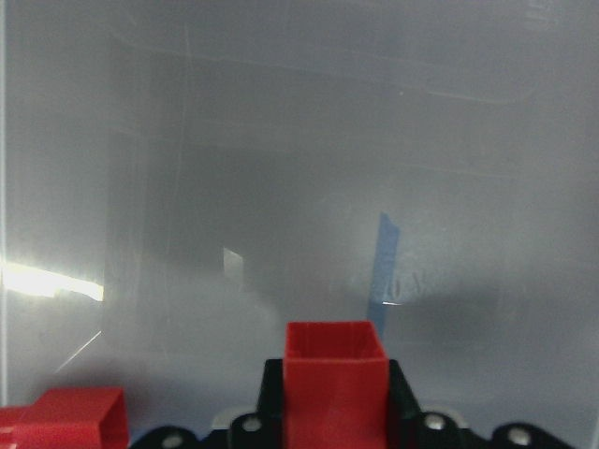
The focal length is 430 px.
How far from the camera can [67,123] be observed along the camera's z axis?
0.19m

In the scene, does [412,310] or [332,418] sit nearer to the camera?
[332,418]

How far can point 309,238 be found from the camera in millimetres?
207

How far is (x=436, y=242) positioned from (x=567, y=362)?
0.319ft

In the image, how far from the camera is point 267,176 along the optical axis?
0.661ft

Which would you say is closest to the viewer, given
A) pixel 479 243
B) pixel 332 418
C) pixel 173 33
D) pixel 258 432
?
pixel 258 432

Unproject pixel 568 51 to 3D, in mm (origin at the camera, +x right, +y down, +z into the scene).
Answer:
(121, -78, 196)

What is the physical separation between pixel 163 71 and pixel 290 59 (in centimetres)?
5.7

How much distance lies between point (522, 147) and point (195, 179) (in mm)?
154

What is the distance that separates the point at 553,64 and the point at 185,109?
0.17 m

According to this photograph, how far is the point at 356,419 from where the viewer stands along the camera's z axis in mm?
129

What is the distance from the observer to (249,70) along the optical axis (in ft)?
0.63

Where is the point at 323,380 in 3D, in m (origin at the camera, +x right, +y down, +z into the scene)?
(0.006, 0.046, 0.128)

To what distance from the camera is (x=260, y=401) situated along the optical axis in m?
0.13

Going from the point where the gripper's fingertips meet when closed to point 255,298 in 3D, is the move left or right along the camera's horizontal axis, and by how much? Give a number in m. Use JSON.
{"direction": "left", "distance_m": 0.035}

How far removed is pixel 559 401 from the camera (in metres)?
0.23

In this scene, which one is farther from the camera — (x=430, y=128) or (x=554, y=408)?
(x=554, y=408)

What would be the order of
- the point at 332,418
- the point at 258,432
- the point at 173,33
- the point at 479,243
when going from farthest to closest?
the point at 479,243, the point at 173,33, the point at 332,418, the point at 258,432

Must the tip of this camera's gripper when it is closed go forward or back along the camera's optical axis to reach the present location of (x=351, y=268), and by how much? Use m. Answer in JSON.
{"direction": "forward", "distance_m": 0.050}

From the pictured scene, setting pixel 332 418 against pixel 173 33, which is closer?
pixel 332 418

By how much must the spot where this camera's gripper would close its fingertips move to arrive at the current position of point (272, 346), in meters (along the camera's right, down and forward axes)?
(-0.027, 0.003, 0.056)

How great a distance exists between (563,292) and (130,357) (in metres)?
0.22

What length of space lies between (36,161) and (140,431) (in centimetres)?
14.2

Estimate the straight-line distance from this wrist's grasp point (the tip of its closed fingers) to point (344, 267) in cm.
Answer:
6.3

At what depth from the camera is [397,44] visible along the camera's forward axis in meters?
0.19

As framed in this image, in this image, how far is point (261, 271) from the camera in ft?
0.69

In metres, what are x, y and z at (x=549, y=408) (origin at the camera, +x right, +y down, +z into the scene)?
(0.130, 0.098, 0.228)
